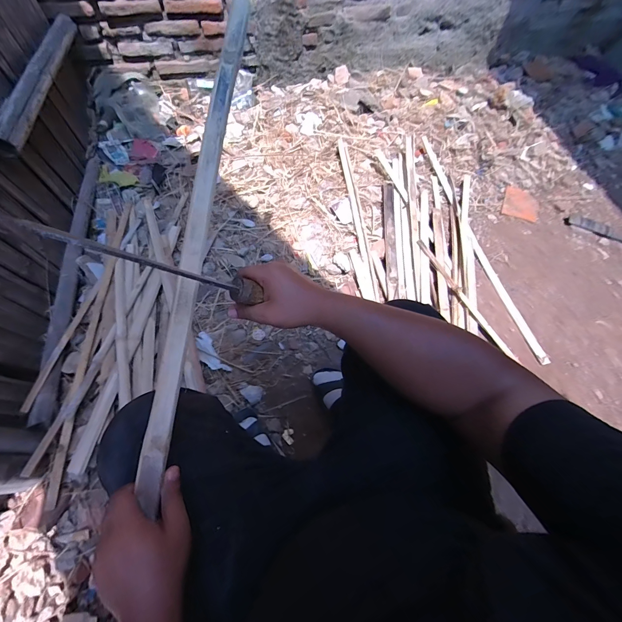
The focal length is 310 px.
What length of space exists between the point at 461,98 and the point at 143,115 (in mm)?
1398

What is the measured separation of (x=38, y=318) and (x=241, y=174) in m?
0.773

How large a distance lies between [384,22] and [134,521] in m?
1.884

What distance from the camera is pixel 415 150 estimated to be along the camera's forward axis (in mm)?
1224

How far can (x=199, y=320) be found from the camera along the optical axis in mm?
893

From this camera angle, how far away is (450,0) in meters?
1.367

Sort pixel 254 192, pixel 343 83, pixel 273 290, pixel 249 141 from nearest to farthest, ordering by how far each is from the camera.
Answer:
pixel 273 290, pixel 254 192, pixel 249 141, pixel 343 83

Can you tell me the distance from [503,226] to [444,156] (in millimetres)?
365

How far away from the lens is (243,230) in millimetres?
1033

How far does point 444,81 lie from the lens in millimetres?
1525

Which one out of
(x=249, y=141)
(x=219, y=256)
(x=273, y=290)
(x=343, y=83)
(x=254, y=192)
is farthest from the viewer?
(x=343, y=83)

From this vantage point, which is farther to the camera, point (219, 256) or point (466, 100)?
point (466, 100)

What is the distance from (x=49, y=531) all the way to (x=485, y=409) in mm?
861

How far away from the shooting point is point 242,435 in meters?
0.472

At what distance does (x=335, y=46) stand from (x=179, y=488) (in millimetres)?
1730

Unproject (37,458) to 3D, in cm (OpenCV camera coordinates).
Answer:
(-59.2, 32.0, 66.3)

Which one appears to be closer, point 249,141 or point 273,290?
point 273,290

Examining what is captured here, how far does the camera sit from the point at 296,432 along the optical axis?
796 millimetres

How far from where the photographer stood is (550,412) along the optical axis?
11.72 inches

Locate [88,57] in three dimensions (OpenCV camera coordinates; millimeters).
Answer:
(-897, -1024, 1240)

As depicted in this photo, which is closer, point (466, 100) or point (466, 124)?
point (466, 124)

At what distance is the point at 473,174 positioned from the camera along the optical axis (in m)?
1.206

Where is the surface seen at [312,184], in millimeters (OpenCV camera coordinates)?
(4, -467, 1132)
